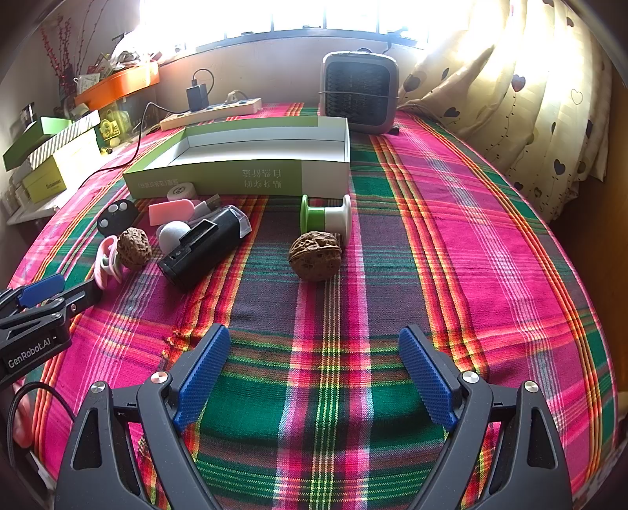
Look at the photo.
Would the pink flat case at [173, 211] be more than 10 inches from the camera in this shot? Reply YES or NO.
NO
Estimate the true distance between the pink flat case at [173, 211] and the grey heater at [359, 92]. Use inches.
11.5 inches
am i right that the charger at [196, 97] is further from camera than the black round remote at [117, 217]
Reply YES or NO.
YES
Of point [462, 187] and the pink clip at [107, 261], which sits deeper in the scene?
point [462, 187]
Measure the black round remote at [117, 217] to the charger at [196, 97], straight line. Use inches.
16.9 inches
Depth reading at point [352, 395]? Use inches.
3.9 inches
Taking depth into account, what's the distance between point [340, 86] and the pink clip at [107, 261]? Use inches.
14.0 inches
